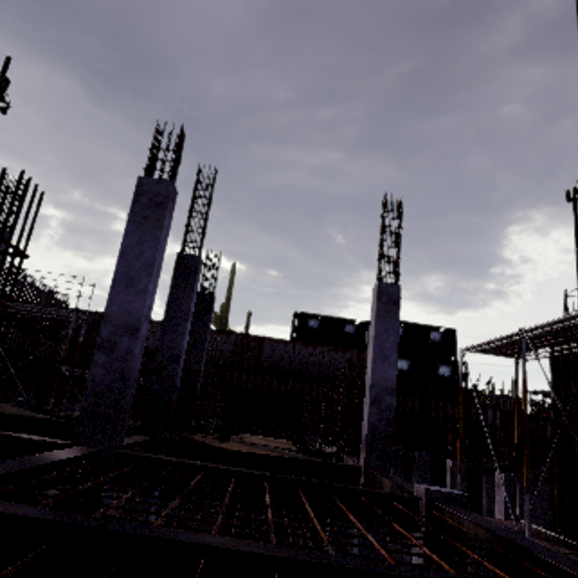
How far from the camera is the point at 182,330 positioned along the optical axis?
1399 cm

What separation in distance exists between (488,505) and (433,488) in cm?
2692

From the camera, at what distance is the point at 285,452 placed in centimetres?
1429

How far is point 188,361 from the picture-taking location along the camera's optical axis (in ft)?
61.7

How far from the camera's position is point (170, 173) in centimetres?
953

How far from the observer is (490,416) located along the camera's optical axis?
38656mm

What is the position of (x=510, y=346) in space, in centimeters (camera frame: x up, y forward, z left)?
(-128, 1515, -554)

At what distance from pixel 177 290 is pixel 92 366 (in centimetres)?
544

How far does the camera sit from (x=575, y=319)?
1104 centimetres

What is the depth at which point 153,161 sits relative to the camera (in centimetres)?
1002

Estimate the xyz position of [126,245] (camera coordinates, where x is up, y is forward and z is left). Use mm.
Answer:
(750, 9189, 2594)

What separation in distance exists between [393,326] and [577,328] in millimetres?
3983

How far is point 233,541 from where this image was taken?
4.14 meters

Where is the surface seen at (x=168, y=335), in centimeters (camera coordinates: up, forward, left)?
(-97, 1395, 284)

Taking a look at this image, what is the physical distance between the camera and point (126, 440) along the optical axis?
11050mm
